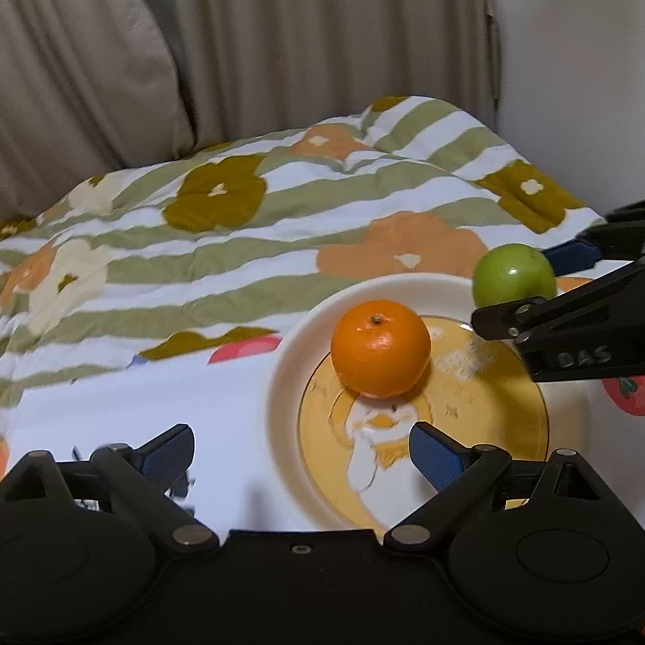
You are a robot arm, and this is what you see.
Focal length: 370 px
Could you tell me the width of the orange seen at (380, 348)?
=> approx. 6.2 cm
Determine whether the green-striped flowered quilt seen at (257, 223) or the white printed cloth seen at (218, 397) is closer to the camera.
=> the white printed cloth
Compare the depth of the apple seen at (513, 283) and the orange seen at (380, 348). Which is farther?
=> the orange
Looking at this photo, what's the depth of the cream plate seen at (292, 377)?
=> approx. 23.7 cm
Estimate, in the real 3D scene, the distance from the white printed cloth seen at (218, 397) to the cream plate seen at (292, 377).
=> approx. 6.3 cm
